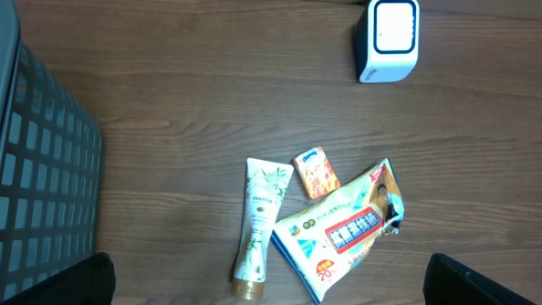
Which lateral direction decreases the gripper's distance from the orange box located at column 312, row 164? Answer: Right.
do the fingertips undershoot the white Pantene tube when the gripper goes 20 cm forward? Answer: Yes.
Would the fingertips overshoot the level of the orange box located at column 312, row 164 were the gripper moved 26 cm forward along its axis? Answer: No.
